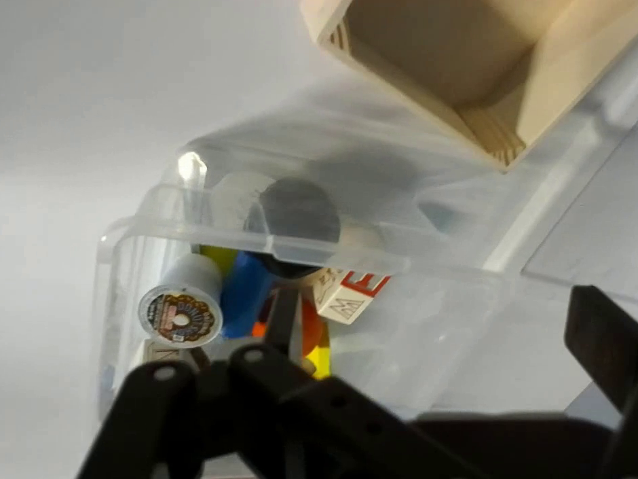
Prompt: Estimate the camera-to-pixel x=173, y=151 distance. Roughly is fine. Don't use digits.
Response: twelve inches

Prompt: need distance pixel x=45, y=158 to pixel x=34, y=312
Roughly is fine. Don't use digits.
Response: five inches

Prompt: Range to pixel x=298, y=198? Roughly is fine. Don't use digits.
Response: thirteen inches

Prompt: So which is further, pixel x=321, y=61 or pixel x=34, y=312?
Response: pixel x=34, y=312

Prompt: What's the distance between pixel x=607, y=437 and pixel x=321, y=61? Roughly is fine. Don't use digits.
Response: ten inches

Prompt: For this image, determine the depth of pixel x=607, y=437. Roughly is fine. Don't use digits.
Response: three inches

